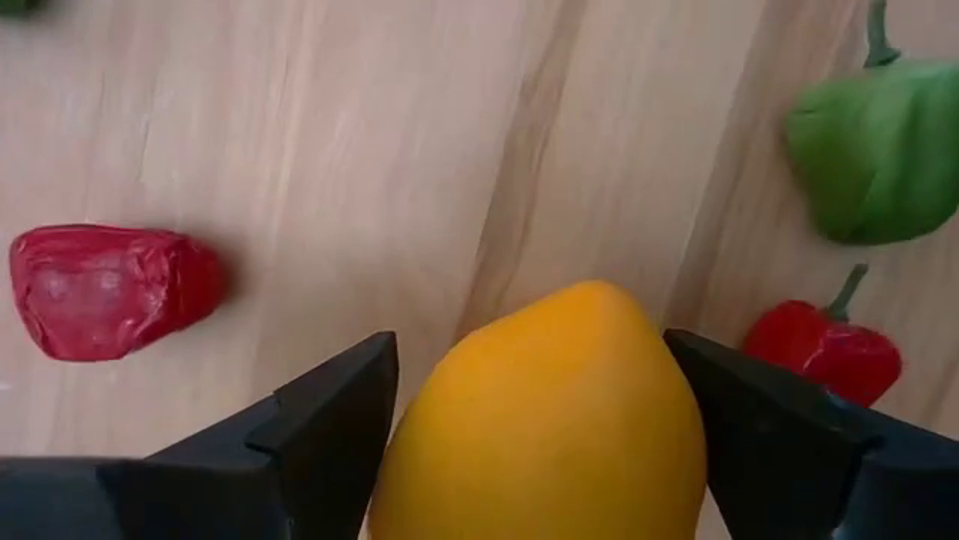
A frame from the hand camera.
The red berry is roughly 27 millimeters across.
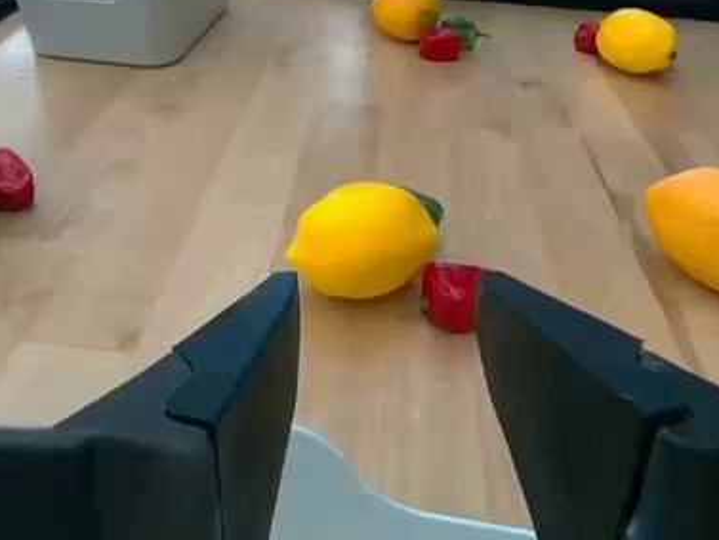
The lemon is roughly 64 millimeters across.
